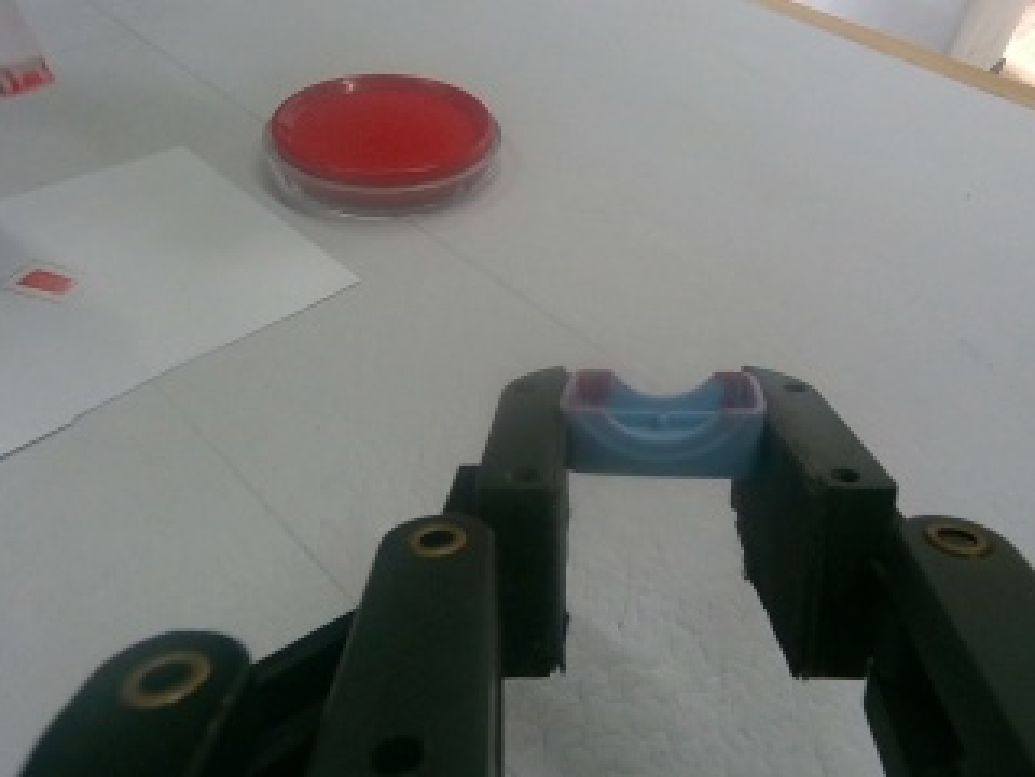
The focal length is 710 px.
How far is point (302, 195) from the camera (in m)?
0.231
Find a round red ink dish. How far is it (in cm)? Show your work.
Location: (383, 140)
Endpoints: (266, 145), (499, 145)
Span in pixels = 499 - 266 = 233 px
Actual span ≈ 7.6 cm
Distance from the camera = focal length * actual span / span in pixels = 710 * 7.6 / 233 = 23.2 cm
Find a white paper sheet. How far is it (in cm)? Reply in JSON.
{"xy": [189, 267], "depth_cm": 20.4}
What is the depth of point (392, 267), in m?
0.213
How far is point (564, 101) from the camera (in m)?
0.304
